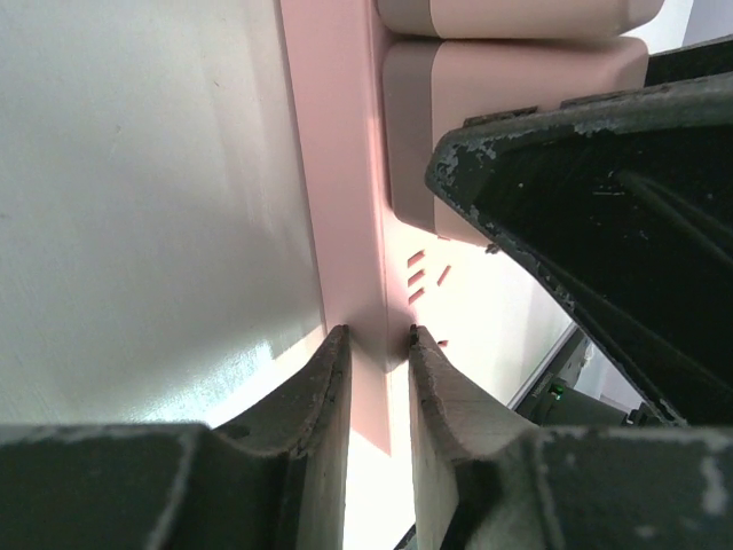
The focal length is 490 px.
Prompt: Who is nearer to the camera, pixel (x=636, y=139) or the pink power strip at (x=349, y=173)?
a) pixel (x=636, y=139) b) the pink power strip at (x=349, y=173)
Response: a) pixel (x=636, y=139)

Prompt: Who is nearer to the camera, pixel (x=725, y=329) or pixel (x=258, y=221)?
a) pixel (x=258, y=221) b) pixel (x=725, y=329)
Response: b) pixel (x=725, y=329)

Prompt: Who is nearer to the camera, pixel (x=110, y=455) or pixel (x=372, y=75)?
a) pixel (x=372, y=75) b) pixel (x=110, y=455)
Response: b) pixel (x=110, y=455)

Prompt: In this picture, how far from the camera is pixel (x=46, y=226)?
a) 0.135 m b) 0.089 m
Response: b) 0.089 m

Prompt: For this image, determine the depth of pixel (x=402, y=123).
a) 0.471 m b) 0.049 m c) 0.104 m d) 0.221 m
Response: c) 0.104 m

